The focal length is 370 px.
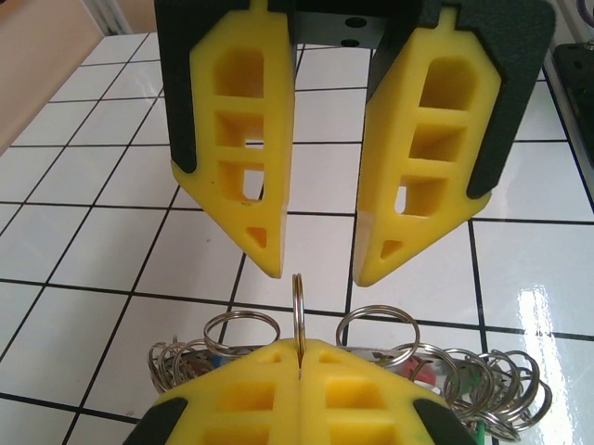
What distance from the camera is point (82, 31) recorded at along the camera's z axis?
685mm

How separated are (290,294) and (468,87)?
255 millimetres

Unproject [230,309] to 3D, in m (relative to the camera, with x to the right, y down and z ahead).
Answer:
(-0.055, 0.072, 0.314)

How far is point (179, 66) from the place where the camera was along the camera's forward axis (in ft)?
0.25

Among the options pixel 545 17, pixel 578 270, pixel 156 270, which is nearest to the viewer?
pixel 545 17

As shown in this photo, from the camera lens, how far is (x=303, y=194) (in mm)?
375

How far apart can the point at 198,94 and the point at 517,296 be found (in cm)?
28.9

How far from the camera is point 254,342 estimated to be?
0.29 meters

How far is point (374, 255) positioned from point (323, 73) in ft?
1.48

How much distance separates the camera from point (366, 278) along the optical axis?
0.09m

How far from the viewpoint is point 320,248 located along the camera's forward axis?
0.33 meters

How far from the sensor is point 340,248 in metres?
0.33

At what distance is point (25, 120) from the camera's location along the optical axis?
1.835 feet

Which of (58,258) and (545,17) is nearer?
(545,17)

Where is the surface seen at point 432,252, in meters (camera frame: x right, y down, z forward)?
(0.117, 0.024, 0.312)

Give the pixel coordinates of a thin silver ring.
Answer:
(298, 302)

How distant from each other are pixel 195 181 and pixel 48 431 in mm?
307

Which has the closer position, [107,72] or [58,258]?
[58,258]
